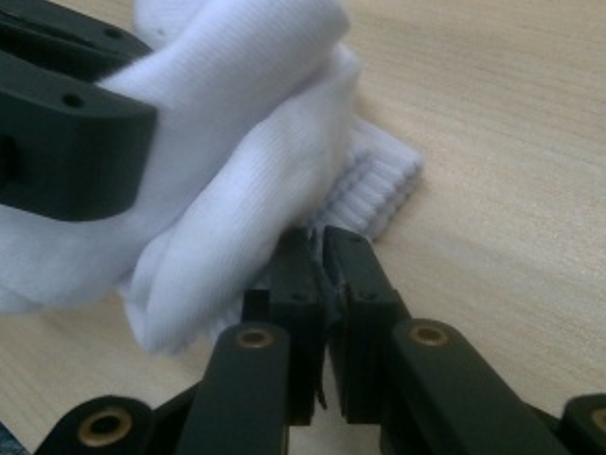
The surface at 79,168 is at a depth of 2.4in.
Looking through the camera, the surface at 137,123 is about 2.6in away.
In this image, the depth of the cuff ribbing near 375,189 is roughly 4.4in.
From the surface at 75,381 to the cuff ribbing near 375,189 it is 4.2in.
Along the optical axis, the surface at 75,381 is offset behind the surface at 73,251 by 1.7in.
